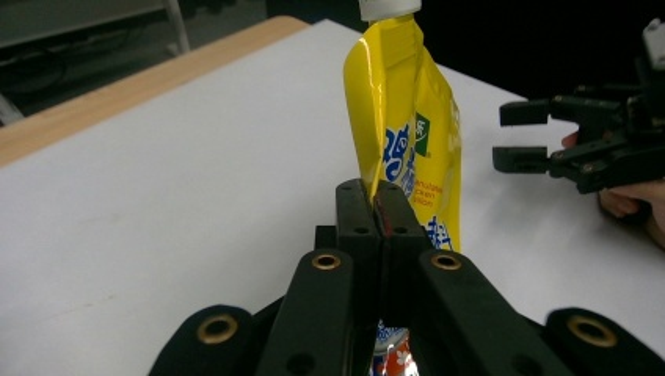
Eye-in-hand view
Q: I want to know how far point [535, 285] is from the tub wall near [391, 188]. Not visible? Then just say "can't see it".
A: can't see it
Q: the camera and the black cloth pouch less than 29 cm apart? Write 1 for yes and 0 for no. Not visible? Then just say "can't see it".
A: can't see it
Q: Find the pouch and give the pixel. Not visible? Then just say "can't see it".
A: [408, 132]
